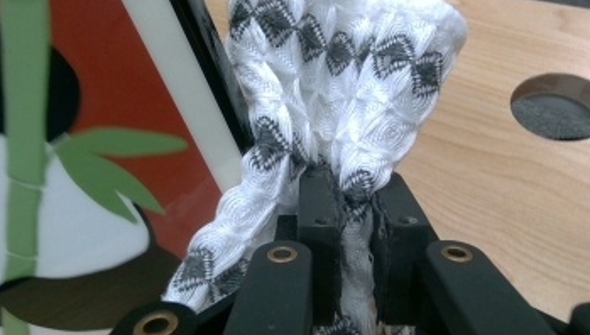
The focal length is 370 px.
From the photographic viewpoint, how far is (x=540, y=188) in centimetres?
17.3

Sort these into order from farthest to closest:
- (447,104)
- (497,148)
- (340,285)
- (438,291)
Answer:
(447,104) → (497,148) → (340,285) → (438,291)

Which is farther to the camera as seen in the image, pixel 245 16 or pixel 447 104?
pixel 447 104

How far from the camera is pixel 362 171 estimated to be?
8.9 centimetres

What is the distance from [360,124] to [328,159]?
13 millimetres

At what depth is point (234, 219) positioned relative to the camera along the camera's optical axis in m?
0.091

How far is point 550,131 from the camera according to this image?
18.8 centimetres

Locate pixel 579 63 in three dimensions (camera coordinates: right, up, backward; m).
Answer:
(0.167, 0.061, -0.206)

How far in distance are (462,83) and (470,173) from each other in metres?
0.065

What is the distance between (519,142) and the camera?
0.620 feet

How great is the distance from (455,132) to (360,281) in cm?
14.4

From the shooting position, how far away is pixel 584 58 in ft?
0.679

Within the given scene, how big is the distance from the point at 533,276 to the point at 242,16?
0.515 ft

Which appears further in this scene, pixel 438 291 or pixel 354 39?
pixel 354 39

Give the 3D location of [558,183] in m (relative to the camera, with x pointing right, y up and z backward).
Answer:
(0.130, -0.008, -0.172)

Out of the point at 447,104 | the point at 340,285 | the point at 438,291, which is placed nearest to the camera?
the point at 438,291

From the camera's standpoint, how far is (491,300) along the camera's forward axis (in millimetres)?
56

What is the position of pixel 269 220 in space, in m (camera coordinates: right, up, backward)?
(-0.006, -0.013, -0.093)

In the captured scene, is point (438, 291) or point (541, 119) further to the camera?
point (541, 119)

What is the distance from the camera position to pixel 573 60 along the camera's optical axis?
208 mm

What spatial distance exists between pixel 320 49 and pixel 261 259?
5.8cm

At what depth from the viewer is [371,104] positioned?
92 mm
